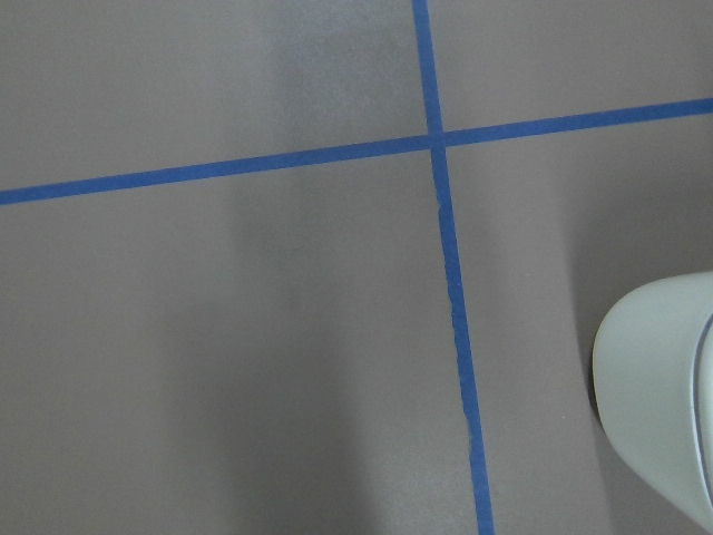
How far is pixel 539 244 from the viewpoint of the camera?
13.26 inches

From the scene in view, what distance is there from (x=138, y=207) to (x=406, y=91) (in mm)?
198

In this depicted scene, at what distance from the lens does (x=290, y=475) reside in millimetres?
335

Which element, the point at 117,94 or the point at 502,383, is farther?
the point at 117,94

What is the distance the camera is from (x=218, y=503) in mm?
336

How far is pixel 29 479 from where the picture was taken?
0.343 meters

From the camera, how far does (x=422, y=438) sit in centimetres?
33.3

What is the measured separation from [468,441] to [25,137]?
0.365 m

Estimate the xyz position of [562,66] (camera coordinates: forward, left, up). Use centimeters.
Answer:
(34.3, -13.6, 13.3)

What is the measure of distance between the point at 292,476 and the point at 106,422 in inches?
5.09

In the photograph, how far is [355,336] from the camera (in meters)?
0.339

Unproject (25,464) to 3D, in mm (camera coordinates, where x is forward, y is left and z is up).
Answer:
(344, 223, -133)

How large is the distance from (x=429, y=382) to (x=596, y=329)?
113mm

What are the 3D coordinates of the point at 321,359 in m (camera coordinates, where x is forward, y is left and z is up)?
(0.339, 0.024, -0.062)

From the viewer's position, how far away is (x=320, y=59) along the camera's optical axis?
35.1 cm

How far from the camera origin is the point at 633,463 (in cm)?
28.8

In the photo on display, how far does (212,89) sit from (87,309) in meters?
0.172

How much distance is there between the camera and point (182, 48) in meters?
0.356

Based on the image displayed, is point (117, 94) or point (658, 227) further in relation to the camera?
point (117, 94)

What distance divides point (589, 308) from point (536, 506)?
13.1 cm
